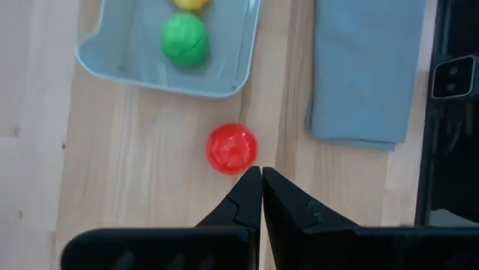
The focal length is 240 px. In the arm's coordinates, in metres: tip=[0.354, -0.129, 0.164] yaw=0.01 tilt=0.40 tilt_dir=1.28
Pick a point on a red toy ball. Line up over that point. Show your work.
Red toy ball: at (232, 145)
Spot straight below the gripper: (236, 161)
Offset right in the image ≈ -0.004 m
Offset up in the image ≈ 0.015 m
Image right, in the arm's axes = (cos(yaw), sin(yaw)) = (cos(0.01), sin(0.01)) = (1.000, 0.010)
Image up, in the arm's axes = (-sin(yaw), cos(yaw)) = (-0.010, 1.000)
Move = offset right × image right + offset up × image up = -0.004 × (1.000, 0.010) + 0.015 × (-0.010, 1.000) = (-0.004, 0.015) m
Goal = tip + move = (0.354, -0.129) + (-0.004, 0.015) = (0.350, -0.114) m
Distance to move = √((-0.004)² + 0.015²) = 0.016 m
Lined up already (within 0.02 m)? 0.016 < 0.02, so yes
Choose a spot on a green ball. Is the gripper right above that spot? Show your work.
Green ball: at (185, 43)
Spot straight below the gripper: (236, 161)
Offset right in the image ≈ -0.049 m
Offset up in the image ≈ 0.111 m
Image right, in the arm's axes = (cos(yaw), sin(yaw)) = (cos(0.01), sin(0.01)) = (1.000, 0.010)
Image up, in the arm's axes = (-sin(yaw), cos(yaw)) = (-0.010, 1.000)
Move = offset right × image right + offset up × image up = -0.049 × (1.000, 0.010) + 0.111 × (-0.010, 1.000) = (-0.050, 0.111) m
Goal = tip + move = (0.354, -0.129) + (-0.050, 0.111) = (0.304, -0.018) m
Distance to move = √((-0.050)² + 0.111²) = 0.122 m
Lined up (within 0.02 m)? 0.122 ≥ 0.02, so no
